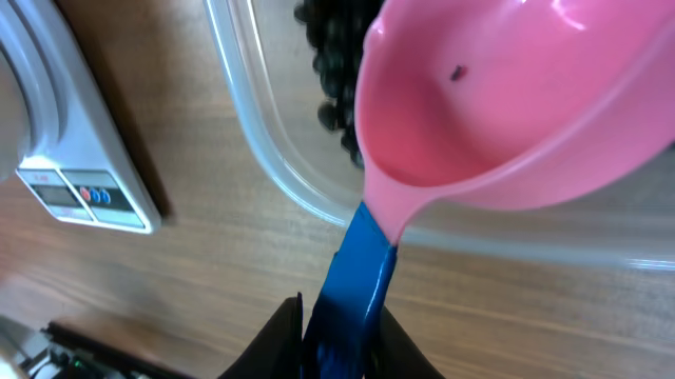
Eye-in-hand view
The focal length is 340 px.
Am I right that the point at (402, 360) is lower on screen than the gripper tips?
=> Yes.
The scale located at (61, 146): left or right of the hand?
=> Left.
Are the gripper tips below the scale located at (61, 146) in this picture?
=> Yes.
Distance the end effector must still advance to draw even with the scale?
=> About 170 millimeters.
